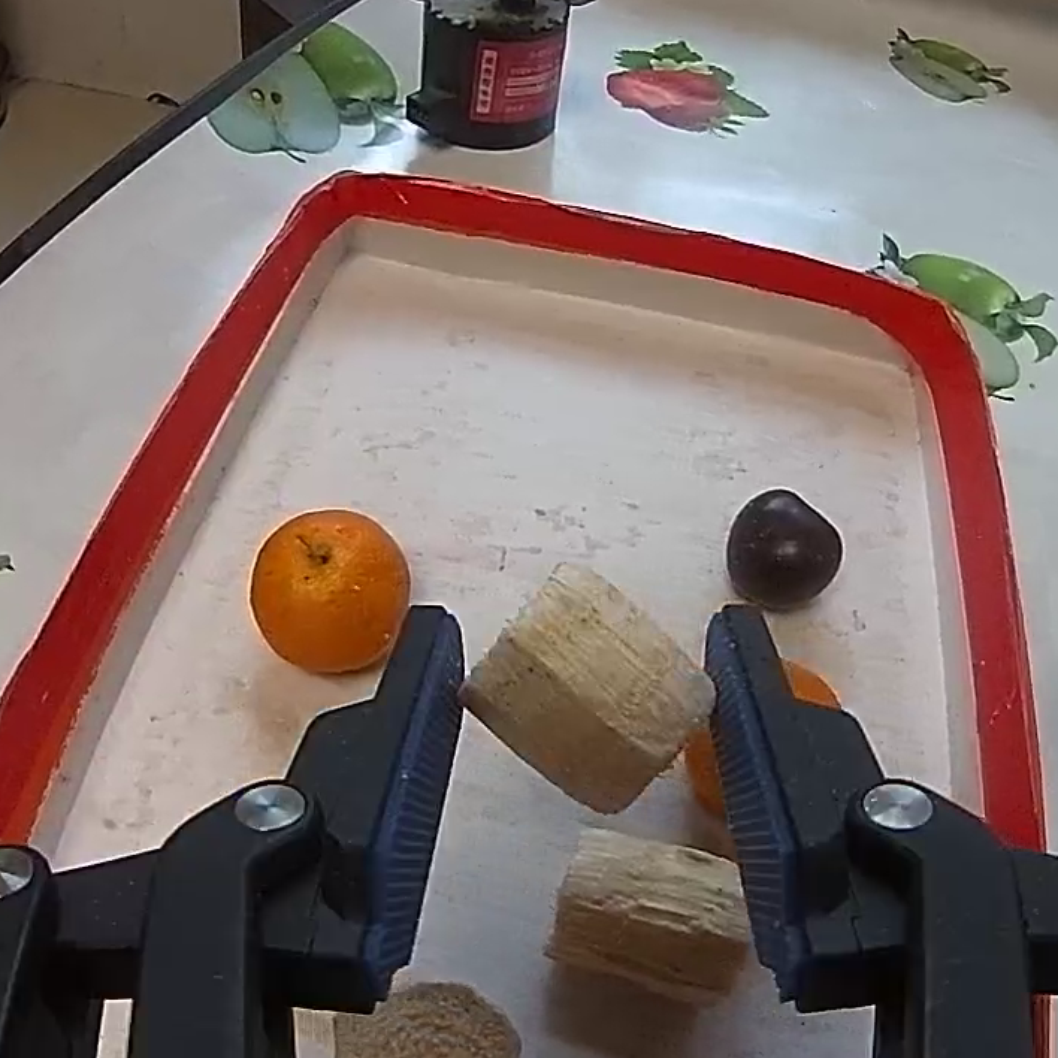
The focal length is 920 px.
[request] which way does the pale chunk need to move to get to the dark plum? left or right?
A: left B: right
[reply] B
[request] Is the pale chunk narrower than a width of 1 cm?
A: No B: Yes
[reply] A
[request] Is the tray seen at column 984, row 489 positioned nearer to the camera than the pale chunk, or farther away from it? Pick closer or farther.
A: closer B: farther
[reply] B
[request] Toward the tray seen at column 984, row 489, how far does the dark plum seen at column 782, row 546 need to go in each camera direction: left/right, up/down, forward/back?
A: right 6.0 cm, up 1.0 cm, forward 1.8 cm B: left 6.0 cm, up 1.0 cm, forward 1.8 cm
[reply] A
